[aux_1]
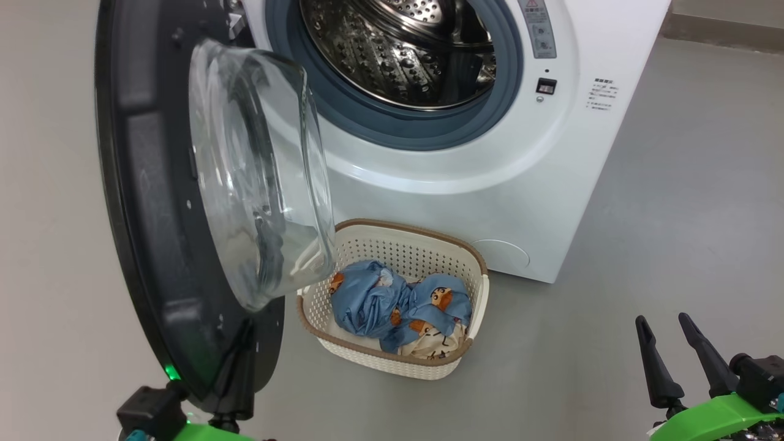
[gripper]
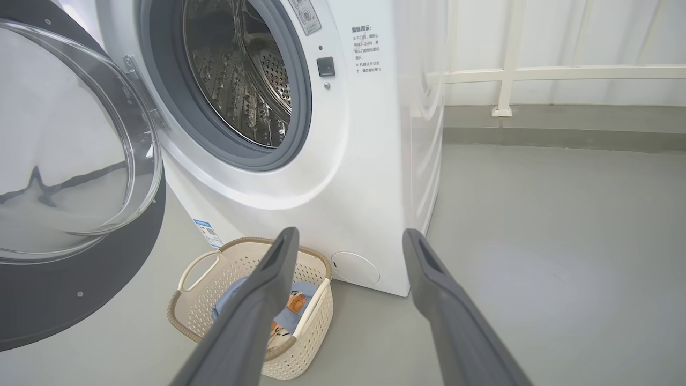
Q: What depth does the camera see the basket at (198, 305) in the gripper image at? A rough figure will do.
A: 56 centimetres
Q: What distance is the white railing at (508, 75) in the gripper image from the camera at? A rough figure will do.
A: 100 centimetres
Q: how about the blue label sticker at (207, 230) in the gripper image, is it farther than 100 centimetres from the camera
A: no
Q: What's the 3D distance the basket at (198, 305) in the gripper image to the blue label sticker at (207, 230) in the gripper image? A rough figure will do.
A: 25 centimetres
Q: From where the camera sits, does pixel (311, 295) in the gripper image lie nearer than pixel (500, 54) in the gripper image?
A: yes
